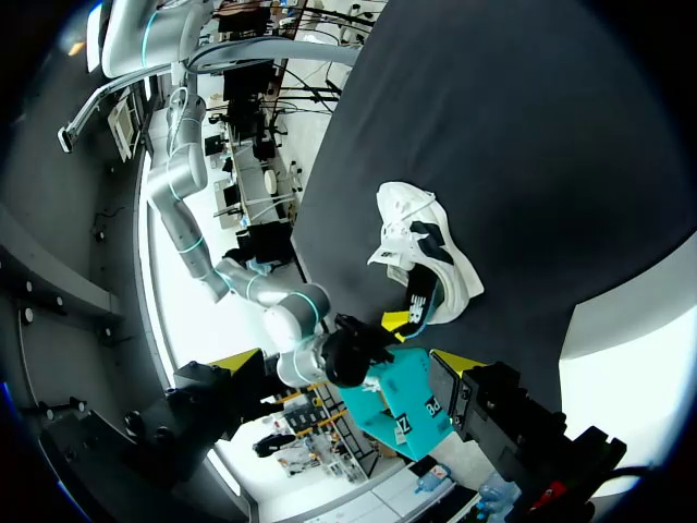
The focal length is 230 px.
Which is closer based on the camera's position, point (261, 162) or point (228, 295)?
point (228, 295)

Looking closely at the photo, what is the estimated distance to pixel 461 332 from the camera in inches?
16.59

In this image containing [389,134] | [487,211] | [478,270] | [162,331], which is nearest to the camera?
[487,211]

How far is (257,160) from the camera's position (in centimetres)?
388.8

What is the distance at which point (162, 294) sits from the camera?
2.711 metres

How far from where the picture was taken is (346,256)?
0.754 metres

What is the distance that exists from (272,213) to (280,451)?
3881mm

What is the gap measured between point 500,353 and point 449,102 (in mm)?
456

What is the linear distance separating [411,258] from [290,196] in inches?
128.28

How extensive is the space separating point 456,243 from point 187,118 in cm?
80.5

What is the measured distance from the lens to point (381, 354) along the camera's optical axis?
383 millimetres

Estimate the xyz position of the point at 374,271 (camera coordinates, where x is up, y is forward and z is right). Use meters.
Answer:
(-0.013, 0.641, 0.077)

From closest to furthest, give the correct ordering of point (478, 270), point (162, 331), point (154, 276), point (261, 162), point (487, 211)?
point (487, 211), point (478, 270), point (162, 331), point (154, 276), point (261, 162)

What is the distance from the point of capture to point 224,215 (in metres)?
3.302

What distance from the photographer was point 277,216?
374.0 cm

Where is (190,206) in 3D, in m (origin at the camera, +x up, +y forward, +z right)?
(1.072, 3.282, -2.762)

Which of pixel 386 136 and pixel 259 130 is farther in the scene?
pixel 259 130

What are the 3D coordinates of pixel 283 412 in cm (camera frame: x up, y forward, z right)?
(-182.0, 239.5, -78.7)

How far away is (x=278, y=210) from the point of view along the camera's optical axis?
377.7cm

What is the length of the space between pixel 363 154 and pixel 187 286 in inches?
137.37

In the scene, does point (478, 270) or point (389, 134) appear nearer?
point (478, 270)

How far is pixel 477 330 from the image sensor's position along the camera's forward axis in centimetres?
38.2

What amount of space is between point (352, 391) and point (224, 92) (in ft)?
4.829
